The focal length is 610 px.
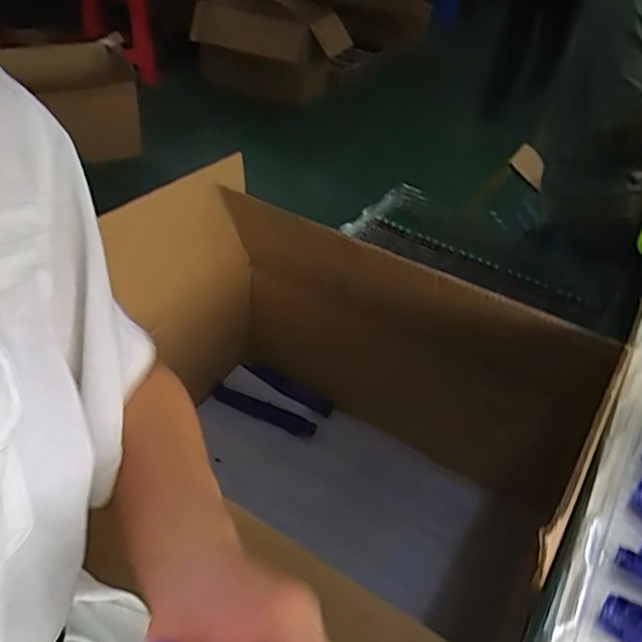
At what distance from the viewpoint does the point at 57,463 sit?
1.063 feet

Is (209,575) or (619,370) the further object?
(619,370)

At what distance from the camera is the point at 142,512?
34.8 centimetres

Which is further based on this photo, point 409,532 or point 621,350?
point 409,532

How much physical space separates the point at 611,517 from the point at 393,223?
0.983 meters

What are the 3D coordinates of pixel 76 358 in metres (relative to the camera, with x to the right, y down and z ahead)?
(-0.132, 0.020, 0.327)

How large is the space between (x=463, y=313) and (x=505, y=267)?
23.45 inches

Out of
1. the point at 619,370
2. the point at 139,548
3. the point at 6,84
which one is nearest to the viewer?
the point at 6,84

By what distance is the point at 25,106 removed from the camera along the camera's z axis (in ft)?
0.865

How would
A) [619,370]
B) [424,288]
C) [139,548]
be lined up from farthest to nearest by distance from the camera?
[424,288] → [619,370] → [139,548]

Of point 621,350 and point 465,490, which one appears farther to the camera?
point 465,490

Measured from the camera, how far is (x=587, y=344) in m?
0.621

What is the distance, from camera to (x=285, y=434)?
0.939 metres

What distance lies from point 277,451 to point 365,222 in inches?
25.24

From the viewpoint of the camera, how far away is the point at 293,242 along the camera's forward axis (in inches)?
32.91

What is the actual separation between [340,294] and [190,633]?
24.51 inches

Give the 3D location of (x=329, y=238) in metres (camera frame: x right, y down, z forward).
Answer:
(0.010, -0.102, 0.749)

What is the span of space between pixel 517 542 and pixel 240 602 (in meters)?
0.617

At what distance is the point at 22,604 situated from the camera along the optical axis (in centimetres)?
30.2

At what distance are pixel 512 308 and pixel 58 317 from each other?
47.4 cm

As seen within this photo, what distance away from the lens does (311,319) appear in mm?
935

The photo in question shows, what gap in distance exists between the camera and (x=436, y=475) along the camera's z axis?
87.4 cm

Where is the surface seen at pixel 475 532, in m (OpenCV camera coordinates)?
(0.206, 0.281, 0.811)
